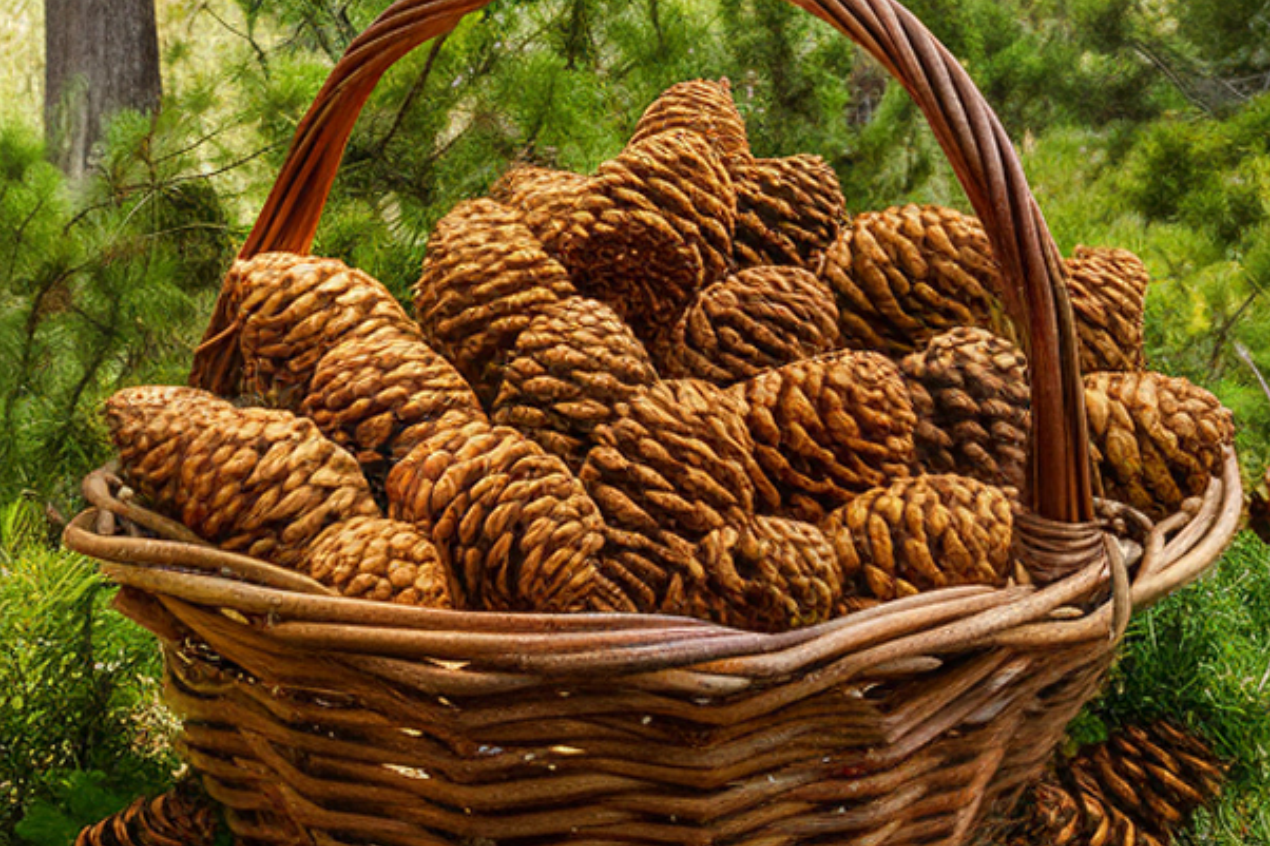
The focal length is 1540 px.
> Tell me the distance from the viewpoint to the pile of pine cones @ 655,401.
Approx. 56.3 cm
> Could you figure out which of the wicker basket @ 644,720 and pixel 758,201 is farther away?
Pixel 758,201
> What distance is pixel 910,304 from the camera at?
Approx. 67.4 cm
> How far does the camera sit from pixel 678,760?
Approx. 45.9 cm
> distance from camera to pixel 266,444?
Approx. 56.4 cm
> What is the Euclidean distance between the pile of pine cones @ 655,401 and the wicker basket @ 644,720?
Approx. 14.5 cm
